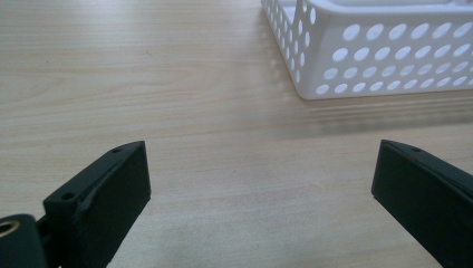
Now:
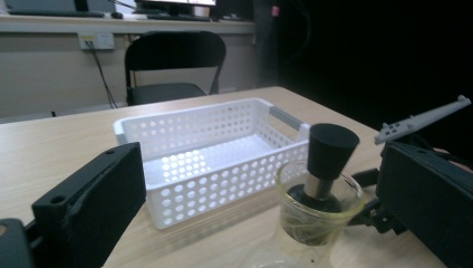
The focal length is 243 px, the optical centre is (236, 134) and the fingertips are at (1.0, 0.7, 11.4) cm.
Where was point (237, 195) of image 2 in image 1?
[434, 84]
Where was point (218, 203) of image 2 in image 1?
[400, 87]
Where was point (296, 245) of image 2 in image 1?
out of view
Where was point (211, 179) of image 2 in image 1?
[434, 32]
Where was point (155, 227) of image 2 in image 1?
[298, 93]
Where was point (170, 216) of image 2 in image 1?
[329, 81]
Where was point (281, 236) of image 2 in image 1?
out of view
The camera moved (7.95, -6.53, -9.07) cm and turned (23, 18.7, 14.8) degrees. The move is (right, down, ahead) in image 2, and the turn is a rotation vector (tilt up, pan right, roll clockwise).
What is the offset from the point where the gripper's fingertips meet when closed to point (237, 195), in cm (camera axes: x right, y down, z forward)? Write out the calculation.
In image 1: (434, 84)
Lens distortion: small
Without the rotation = (434, 84) rotated by (-23, -18.7, -14.8) degrees = (320, 152)
Disparity in x = 320 - 237 = 83 px
Pixels from centre = 320 - 236 = 84 px
Depth = (focal length · move right - pixels from centre · move ahead) / disparity = (243 · 7.95 - 84 · (-9.07)) / 83 = (1931.85 - (-761.88)) / 83 = 2693.73 / 83 = 32.5 cm
Right of the camera = (x - centre x) · depth / focal length = (237 - 236) · 32.5 / 243 = 0.1 cm
Down from the camera = (y - centre y) · depth / focal length = (195 - 134) · 32.5 / 243 = 8.2 cm
Offset = (right, down, depth) - fingertips = (0.1, 8.2, 32.5) - (1.0, 0.7, 11.4) = (-0.9, 7.5, 21.1) cm
Is that point where the fingertips would close? no
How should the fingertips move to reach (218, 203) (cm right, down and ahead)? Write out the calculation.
In image 1: (400, 87)
Lens distortion: small
Without the rotation = (400, 87) rotated by (-23, -18.7, -14.8) degrees = (298, 160)
Disparity in x = 298 - 218 = 80 px
Pixels from centre = 298 - 236 = 62 px
Depth = (focal length · move right - pixels from centre · move ahead) / disparity = (243 · 7.95 - 62 · (-9.07)) / 80 = (1931.85 - (-562.34)) / 80 = 2494.19 / 80 = 31.2 cm
Right of the camera = (x - centre x) · depth / focal length = (218 - 236) · 31.2 / 243 = -2.3 cm
Down from the camera = (y - centre y) · depth / focal length = (203 - 134) · 31.2 / 243 = 8.9 cm
Offset = (right, down, depth) - fingertips = (-2.3, 8.9, 31.2) - (1.0, 0.7, 11.4) = (-3.3, 8.2, 19.8) cm
Is that point where the fingertips would close? no
